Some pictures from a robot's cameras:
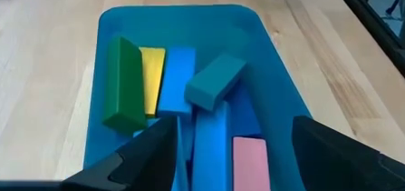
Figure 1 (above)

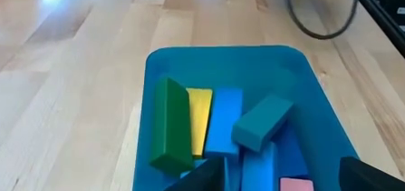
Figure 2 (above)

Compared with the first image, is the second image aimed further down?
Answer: no
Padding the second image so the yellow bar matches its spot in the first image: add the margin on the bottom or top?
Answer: bottom
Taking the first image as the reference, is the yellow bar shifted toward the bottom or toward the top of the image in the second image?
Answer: toward the bottom
